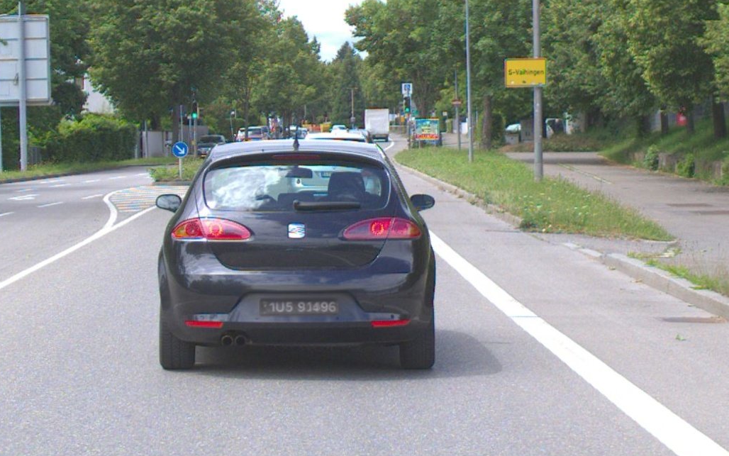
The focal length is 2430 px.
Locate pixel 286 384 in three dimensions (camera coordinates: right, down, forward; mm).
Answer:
(-479, 952, 14970)

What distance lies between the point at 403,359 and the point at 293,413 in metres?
1.26

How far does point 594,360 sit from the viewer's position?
1649 centimetres

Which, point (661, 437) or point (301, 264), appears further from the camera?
point (301, 264)

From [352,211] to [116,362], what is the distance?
94.4 inches

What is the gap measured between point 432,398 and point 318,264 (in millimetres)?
1013

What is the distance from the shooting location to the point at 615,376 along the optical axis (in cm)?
1537

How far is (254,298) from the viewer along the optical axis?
14.1m

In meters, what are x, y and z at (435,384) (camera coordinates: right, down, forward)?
(0.43, 0.93, 14.67)

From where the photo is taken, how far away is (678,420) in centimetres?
1304

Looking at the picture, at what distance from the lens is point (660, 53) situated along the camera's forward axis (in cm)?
6523

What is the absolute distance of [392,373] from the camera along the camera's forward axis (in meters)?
15.7

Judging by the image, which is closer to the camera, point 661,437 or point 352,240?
point 661,437

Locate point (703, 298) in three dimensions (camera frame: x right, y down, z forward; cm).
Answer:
(305, 63, 2212)

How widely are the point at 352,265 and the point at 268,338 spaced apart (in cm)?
66

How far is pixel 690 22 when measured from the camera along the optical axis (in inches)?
2489

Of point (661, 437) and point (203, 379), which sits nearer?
point (661, 437)

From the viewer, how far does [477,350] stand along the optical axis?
56.6 ft

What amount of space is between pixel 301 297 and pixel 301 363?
1.36 ft

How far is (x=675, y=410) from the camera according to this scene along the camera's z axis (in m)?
13.5

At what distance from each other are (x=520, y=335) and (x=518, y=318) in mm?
1994
